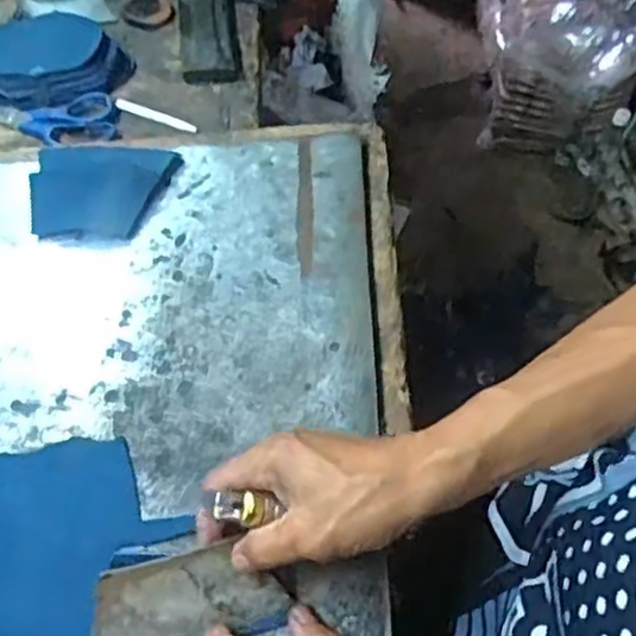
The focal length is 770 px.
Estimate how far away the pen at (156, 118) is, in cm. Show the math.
Opposite edges: (114, 102), (197, 131)
True span across the view ≈ 8.2 cm
Span in pixels = √((197 - 114)² + (131 - 102)²) = 88 px
Distance = focal length · true span / span in pixels = 770 · 8.2 / 88 = 71.7 cm
